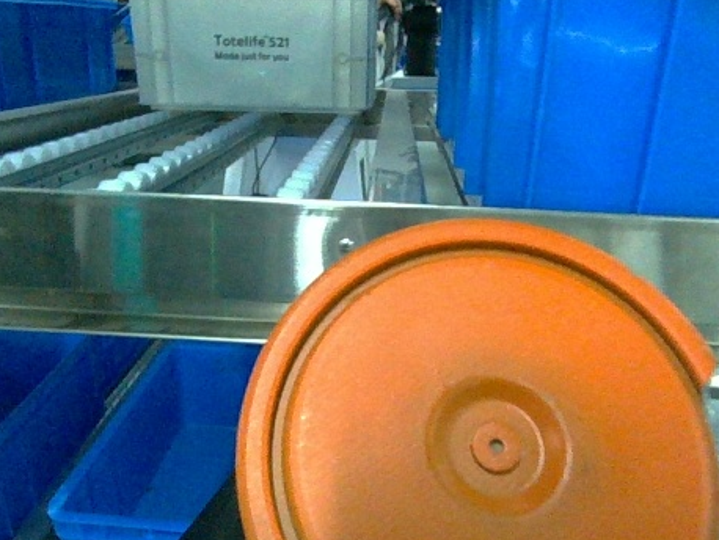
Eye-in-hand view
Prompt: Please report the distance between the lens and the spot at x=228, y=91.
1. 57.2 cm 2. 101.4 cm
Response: 2

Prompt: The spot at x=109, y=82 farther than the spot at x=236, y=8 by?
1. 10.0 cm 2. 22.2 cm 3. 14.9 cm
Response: 2

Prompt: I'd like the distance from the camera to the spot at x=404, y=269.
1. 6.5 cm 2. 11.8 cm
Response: 1

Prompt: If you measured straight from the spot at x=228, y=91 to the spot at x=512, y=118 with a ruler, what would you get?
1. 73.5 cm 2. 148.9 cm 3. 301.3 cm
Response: 1

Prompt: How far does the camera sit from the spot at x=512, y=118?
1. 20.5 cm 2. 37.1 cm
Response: 2

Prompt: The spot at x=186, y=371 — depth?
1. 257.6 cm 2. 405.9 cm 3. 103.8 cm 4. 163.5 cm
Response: 3

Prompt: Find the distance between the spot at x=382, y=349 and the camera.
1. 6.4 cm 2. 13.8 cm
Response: 1

